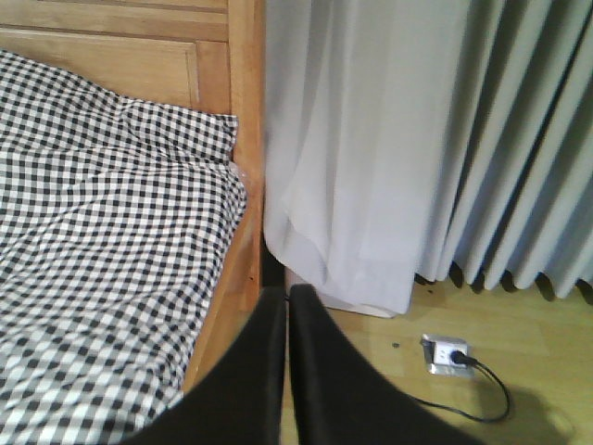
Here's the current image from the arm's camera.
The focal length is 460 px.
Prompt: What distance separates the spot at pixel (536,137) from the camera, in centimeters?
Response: 113.6

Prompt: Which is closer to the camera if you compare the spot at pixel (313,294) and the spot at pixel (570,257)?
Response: spot at pixel (313,294)

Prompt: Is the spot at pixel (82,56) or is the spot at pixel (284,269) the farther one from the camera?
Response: spot at pixel (284,269)

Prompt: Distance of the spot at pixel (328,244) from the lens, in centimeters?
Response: 116.4

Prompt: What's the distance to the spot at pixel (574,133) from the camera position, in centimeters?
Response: 115.6

